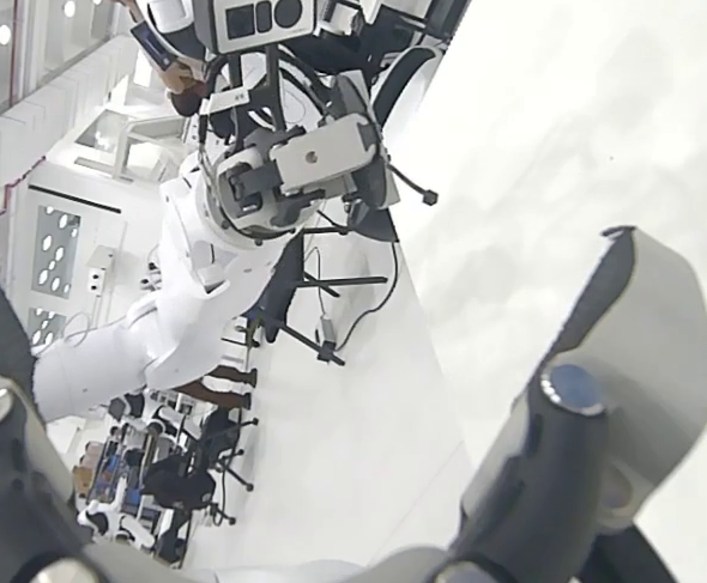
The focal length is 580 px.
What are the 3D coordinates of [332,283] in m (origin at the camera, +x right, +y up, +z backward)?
(-0.102, 0.073, -2.942)

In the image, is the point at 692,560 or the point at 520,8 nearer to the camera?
the point at 692,560

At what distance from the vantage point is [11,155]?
15.434 ft

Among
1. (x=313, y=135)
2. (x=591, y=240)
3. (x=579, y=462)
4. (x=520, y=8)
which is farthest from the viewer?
(x=520, y=8)

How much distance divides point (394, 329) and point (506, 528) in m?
2.377

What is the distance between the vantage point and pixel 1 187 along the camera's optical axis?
15.579 feet

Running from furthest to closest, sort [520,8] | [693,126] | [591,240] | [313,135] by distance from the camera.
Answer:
1. [520,8]
2. [591,240]
3. [693,126]
4. [313,135]

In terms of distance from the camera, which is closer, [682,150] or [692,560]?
[692,560]

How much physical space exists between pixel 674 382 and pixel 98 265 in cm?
582.5

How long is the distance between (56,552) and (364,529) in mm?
2408

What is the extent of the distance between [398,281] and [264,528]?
2.064 meters

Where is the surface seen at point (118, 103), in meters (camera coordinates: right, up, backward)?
(-2.440, 2.013, -5.274)

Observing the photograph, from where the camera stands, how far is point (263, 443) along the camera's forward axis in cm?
420.8

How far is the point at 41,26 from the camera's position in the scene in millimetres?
4777

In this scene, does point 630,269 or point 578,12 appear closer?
point 630,269

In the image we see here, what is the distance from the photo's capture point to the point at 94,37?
5.345 m

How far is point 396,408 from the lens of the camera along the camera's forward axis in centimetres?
224.7

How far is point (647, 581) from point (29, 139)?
5963mm

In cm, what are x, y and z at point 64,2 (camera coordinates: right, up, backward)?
(-300.2, 306.0, -505.4)

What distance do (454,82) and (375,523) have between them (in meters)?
1.984

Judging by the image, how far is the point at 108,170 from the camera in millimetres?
5133

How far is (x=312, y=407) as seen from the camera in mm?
3309

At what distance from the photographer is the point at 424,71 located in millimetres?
1803
